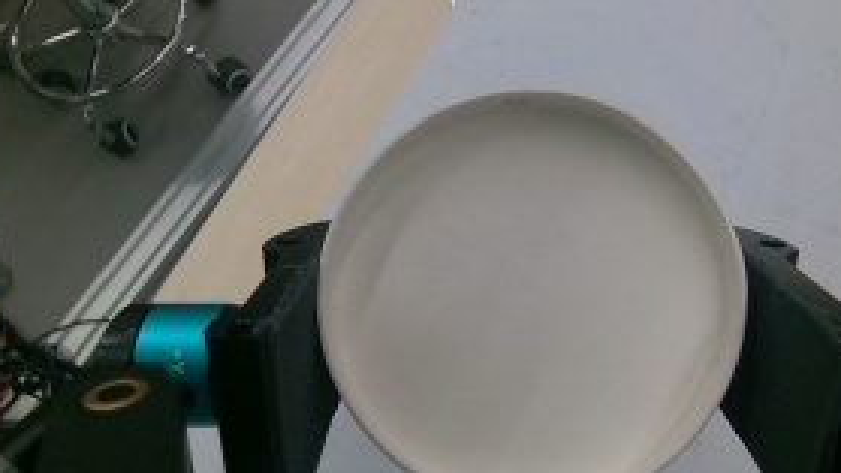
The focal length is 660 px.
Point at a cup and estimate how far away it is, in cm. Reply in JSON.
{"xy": [529, 299], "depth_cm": 9.2}
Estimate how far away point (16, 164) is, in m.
1.226
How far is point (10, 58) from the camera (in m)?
1.153
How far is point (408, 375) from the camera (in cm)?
9.0
